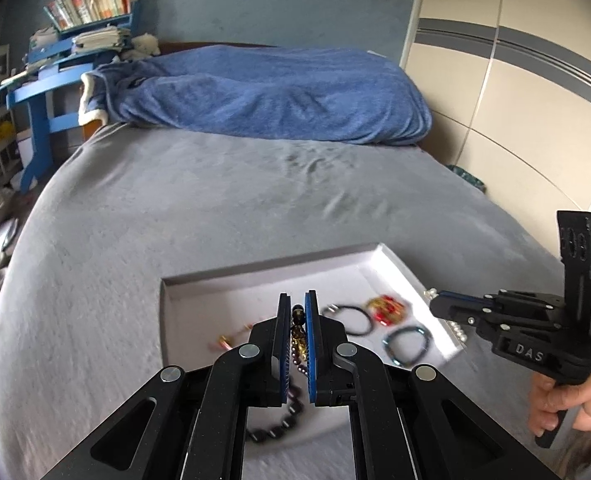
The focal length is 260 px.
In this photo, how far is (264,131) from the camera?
2.673 ft

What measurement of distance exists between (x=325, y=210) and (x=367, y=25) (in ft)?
5.71

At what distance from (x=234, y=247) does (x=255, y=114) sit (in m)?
0.61

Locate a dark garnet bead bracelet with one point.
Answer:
(297,340)

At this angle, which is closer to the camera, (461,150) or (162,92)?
(162,92)

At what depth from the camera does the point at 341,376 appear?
2.79 inches

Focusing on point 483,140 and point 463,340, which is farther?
point 483,140

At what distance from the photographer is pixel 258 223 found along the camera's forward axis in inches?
15.90

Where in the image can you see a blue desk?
[39, 128]

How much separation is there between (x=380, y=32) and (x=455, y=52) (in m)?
0.57

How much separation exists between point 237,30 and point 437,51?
1.37 meters

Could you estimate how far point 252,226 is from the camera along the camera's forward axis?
0.40 m

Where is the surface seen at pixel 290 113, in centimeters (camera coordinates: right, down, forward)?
(-2.0, -44.0, 81.0)

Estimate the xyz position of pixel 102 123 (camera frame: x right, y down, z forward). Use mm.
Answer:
(-636, -381, 595)

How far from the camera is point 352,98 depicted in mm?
861

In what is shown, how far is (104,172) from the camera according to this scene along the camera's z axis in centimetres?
43.3

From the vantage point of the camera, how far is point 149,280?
275 mm

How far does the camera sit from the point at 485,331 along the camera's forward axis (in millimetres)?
128

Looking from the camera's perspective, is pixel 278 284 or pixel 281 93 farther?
pixel 281 93
